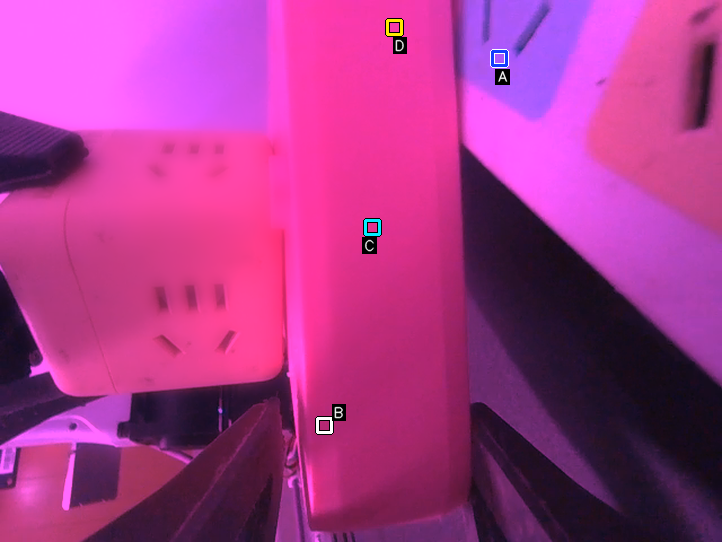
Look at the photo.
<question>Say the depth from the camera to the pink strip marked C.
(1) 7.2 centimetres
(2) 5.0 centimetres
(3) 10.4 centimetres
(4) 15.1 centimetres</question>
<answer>1</answer>
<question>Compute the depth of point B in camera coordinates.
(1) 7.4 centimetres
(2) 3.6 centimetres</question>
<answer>1</answer>
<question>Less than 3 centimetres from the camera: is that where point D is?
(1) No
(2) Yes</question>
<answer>1</answer>
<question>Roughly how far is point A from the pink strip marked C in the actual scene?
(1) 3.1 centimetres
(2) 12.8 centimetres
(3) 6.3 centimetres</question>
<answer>1</answer>
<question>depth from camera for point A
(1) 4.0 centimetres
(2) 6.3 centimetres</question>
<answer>2</answer>
